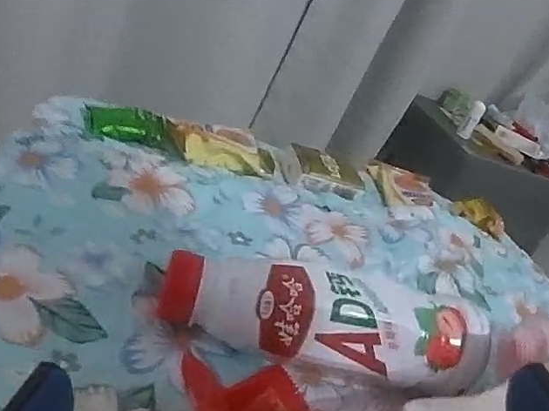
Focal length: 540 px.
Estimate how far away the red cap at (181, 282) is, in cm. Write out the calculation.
True size ≈ 4.0 cm
Edge pixels: (170, 323), (190, 252)
Size in the image = √((190 - 170)² + (323 - 252)²) = 74 px
Depth = focal length × true size / size in the image = 540 × 4.0 / 74 = 29.2 cm
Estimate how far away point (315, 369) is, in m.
0.31
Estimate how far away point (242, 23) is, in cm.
104.4
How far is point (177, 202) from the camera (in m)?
0.39
